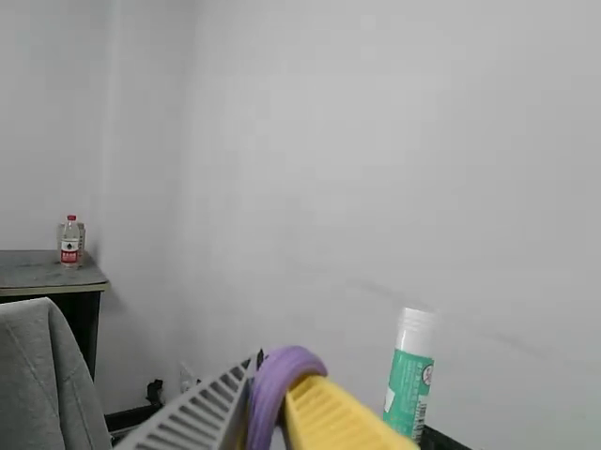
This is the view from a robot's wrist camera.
So how far away from us is the grey chair at pixel column 38, row 376 in this picture? Answer in inches. Answer in a sentence.
Relative to the camera, the grey chair at pixel column 38, row 376 sits at a depth of 23.4 inches.

How far is point column 20, row 412 from me, looking through this camera? Answer in inches. Answer in a sentence.
The range from the camera to point column 20, row 412 is 22.7 inches.

How far back from the lens is point column 35, row 374? Answer in inches. Answer in a sentence.
Measured from the camera, point column 35, row 374 is 23.3 inches away.

I need the actual distance from point column 20, row 412 to the grey chair at pixel column 38, row 376, not the on-screen one. Answer in inches. Answer in a sentence.
Point column 20, row 412 and the grey chair at pixel column 38, row 376 are 1.9 inches apart.

What is the depth value of point column 33, row 363? Answer in inches. Answer in a sentence.
Relative to the camera, point column 33, row 363 sits at a depth of 23.2 inches.

What depth would a depth sensor at the camera report for point column 23, row 323? Answer in inches. Answer in a sentence.
Seen from the camera, point column 23, row 323 lies at a depth of 22.8 inches.

Estimate, in the real 3D scene, the distance from point column 23, row 323 to point column 33, row 363. Answer in inches. Answer in a sentence.
Taking depth into account, point column 23, row 323 and point column 33, row 363 are 2.3 inches apart.

